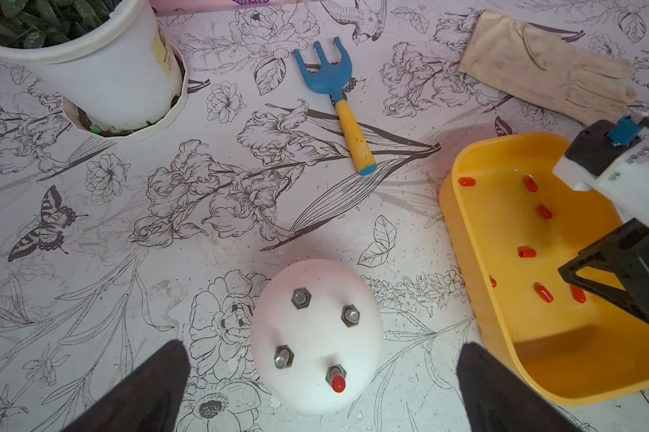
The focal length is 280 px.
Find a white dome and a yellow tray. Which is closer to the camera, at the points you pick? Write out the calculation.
White dome: pixel (322, 331), depth ≈ 20.1 cm
Yellow tray: pixel (585, 357), depth ≈ 29.4 cm
Comparison: 20.1 < 29.4
Closer to the camera: white dome
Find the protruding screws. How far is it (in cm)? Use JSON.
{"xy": [301, 298], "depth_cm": 21.1}
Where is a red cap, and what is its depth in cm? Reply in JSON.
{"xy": [338, 382], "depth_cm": 17.9}
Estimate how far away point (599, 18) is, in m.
0.472
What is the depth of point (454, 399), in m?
0.294
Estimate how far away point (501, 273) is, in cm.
33.2
